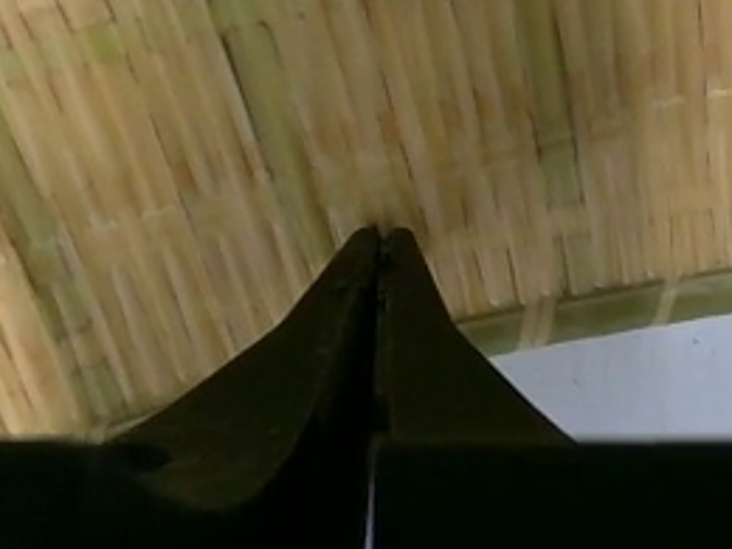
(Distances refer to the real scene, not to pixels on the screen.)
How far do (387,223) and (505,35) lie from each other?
3.1 centimetres

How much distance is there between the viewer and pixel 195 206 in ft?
0.466

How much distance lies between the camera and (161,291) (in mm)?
149

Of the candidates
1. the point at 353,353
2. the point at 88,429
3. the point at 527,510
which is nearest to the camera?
the point at 527,510

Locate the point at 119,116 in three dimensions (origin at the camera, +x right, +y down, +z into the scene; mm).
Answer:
(-30, -19, 134)

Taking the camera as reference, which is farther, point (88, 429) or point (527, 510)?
point (88, 429)

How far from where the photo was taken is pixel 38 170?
13.7 cm

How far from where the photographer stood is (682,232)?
0.146 m

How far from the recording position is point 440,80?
13.3 centimetres

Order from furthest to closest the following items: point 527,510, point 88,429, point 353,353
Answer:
1. point 88,429
2. point 353,353
3. point 527,510

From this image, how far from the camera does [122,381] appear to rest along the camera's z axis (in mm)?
157

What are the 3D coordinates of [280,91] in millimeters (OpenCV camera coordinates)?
(-10, -22, 133)

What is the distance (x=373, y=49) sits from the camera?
0.426 feet

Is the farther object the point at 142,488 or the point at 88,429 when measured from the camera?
the point at 88,429

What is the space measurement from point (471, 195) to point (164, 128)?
0.130 feet

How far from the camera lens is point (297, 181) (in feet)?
0.463

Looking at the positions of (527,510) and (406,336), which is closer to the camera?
(527,510)

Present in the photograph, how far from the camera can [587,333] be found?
0.157 meters

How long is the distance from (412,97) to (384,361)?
0.149 ft

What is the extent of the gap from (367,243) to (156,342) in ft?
0.112

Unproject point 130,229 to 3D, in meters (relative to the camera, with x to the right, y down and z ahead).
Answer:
(-0.030, -0.006, 0.143)
